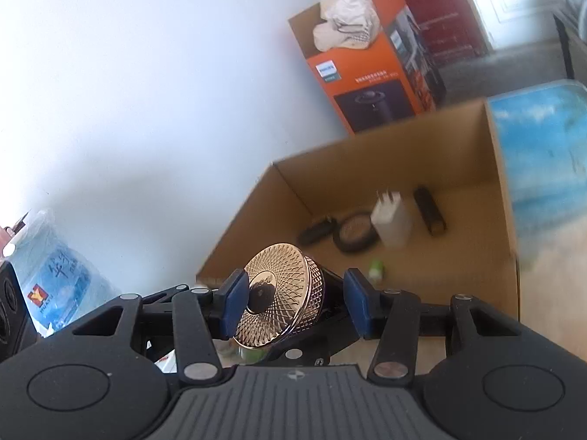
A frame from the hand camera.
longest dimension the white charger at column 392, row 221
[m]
I'd say 0.07 m.
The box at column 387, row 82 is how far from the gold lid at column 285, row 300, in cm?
roughly 130 cm
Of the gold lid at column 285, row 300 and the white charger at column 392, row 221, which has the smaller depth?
Going with the gold lid.
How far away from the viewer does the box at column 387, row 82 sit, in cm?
Maybe 126 cm.
